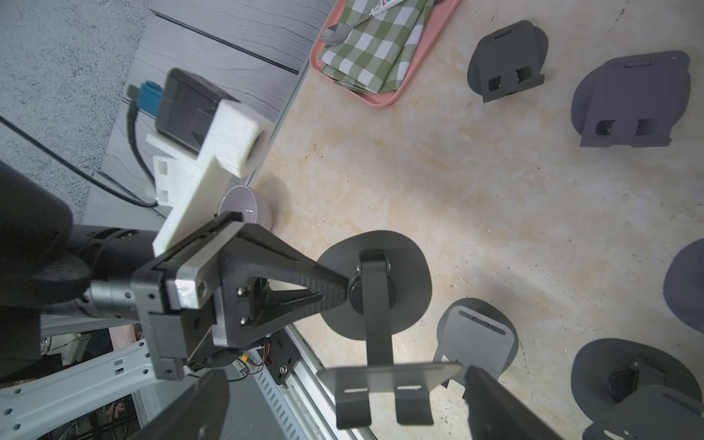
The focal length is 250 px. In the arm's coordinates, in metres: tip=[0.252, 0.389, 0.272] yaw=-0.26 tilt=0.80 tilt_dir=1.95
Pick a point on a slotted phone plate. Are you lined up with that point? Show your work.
Slotted phone plate: at (389, 377)
Spot straight below the gripper: (371, 359)
Offset right in the picture ≈ 0.004 m
Offset up in the picture ≈ -0.010 m
Picture right, in the arm's axes = (cos(yaw), sin(yaw)) = (cos(-0.26), sin(-0.26)) = (0.966, -0.257)
Picture up, in the arm's axes = (-sin(yaw), cos(yaw)) = (0.257, 0.966)
Move = offset right * picture right + offset up * picture up = 0.004 * (0.966, -0.257) + (-0.010) * (0.257, 0.966) = (0.001, -0.011) m
Target = tip + move = (0.252, 0.389) + (0.001, -0.011) = (0.253, 0.378) m
Length of the move = sqrt(0.001^2 + (-0.011)^2) = 0.011 m
Lined up (within 0.02 m)? 0.011 < 0.02, so yes
